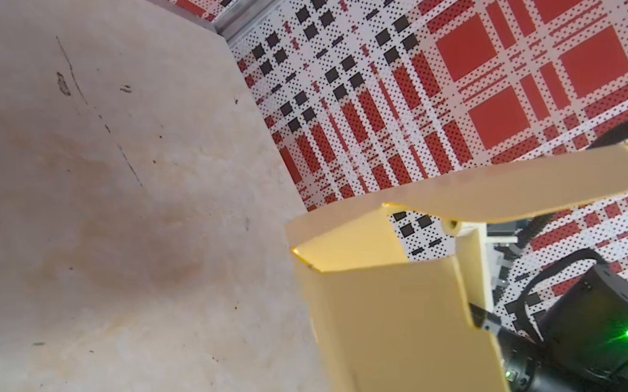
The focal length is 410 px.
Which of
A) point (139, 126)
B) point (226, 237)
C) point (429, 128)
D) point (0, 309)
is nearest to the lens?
point (0, 309)

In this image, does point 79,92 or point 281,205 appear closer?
point 79,92

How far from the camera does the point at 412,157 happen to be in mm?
710

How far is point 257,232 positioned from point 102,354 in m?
0.28

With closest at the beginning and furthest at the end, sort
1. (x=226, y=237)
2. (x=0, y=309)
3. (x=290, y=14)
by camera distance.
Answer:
(x=0, y=309), (x=226, y=237), (x=290, y=14)

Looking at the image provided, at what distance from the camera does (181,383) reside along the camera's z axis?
32.4cm

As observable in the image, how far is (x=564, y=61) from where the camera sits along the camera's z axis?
2.056 ft

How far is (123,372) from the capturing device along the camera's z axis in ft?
0.94

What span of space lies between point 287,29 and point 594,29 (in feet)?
1.56

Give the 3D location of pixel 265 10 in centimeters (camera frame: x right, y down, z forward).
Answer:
(-8.5, -30.0, 77.2)

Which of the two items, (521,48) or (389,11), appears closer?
(521,48)

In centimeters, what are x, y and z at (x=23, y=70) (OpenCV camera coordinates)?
(-23.3, -9.2, 34.9)

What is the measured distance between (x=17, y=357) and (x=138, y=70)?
329 mm

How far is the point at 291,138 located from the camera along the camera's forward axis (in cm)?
78.4

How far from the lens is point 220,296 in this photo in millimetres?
415

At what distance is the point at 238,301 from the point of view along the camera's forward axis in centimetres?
43.8

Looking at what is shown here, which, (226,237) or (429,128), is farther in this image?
(429,128)

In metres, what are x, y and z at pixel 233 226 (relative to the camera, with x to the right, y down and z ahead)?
(-0.096, 0.038, 0.497)

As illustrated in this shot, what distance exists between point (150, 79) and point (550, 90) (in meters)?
0.56

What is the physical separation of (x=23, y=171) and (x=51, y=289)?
0.09 metres

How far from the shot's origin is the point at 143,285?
34.1cm

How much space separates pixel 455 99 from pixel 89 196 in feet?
1.81

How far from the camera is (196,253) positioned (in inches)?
16.44
